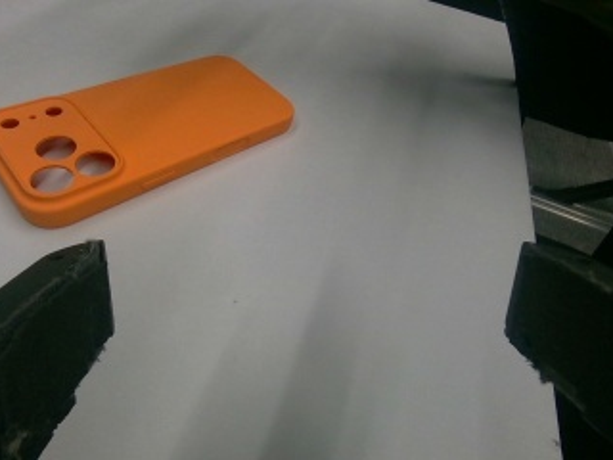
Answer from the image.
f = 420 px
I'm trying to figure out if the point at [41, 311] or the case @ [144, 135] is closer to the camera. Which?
the point at [41, 311]
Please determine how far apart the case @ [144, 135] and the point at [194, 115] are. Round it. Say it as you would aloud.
three centimetres
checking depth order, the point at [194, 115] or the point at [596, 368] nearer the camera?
the point at [596, 368]
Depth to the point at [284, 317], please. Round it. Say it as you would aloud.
seventeen centimetres
